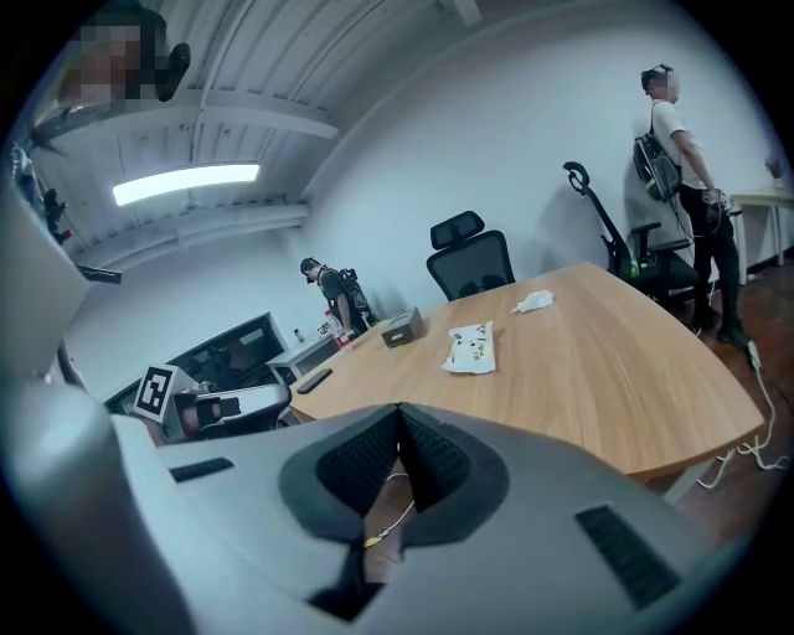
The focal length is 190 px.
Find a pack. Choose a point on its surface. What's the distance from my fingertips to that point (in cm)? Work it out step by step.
Where the fingertips would meet: pixel (384, 402), depth ≈ 10.7 cm
Pack: pixel (472, 347), depth ≈ 38.2 cm
Forward = object depth - fingertip depth = 38.2 - 10.7 = 27.5 cm
Right of the fingertips ≈ 16.9 cm
Down from the fingertips ≈ 1.9 cm
Straight-line distance = sqrt(forward^2 + right^2 + down^2) = sqrt(27.5^2 + 16.9^2 + 1.9^2) = 32.3 cm
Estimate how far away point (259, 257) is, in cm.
241.9
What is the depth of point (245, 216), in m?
1.779
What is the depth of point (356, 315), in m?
1.751
